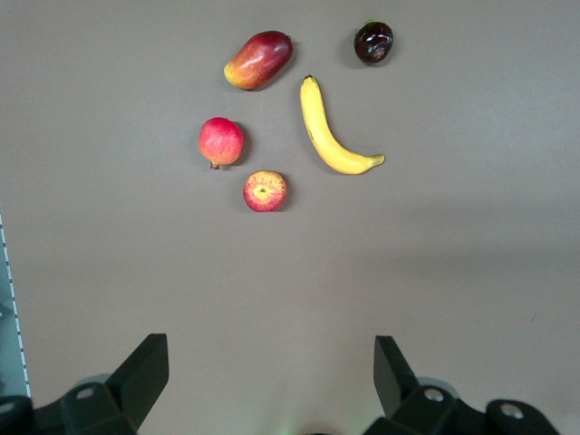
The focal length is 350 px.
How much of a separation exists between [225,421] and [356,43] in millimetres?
769

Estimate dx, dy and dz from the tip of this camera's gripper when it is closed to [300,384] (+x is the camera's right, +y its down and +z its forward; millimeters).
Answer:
(25, 265, 537)

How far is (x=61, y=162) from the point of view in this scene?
686mm

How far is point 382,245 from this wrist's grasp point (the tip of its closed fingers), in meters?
0.504

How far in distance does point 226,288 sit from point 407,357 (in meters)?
0.372

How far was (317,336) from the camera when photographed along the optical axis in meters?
0.680

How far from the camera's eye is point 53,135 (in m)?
0.679

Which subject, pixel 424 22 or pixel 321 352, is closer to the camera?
pixel 424 22

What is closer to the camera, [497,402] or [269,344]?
[497,402]

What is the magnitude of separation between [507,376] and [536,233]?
0.272m

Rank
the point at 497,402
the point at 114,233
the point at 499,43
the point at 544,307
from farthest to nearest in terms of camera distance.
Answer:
the point at 114,233
the point at 544,307
the point at 499,43
the point at 497,402

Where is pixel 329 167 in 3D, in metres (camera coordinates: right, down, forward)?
(0.065, -0.097, 0.628)

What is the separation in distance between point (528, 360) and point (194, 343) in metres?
0.638

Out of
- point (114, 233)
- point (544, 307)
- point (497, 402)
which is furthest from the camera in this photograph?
point (114, 233)

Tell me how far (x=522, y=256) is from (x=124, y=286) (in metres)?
0.756

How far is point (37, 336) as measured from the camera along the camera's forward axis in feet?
2.484

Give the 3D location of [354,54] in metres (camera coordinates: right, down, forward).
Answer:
(0.105, -0.283, 0.593)

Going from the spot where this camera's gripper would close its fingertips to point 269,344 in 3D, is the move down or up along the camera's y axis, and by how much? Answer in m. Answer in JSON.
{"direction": "down", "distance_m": 0.182}

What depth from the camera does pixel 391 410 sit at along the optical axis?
0.090 meters

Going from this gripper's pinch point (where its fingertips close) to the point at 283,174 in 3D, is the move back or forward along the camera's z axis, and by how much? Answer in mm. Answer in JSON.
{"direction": "forward", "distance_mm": 475}

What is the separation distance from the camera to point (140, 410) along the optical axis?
0.125m

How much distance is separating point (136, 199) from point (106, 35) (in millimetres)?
303

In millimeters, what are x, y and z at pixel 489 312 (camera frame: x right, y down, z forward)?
(358, 165, 633)

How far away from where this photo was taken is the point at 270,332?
0.691 m

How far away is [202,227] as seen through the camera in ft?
2.209

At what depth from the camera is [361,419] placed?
697mm

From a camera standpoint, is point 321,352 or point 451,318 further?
point 321,352
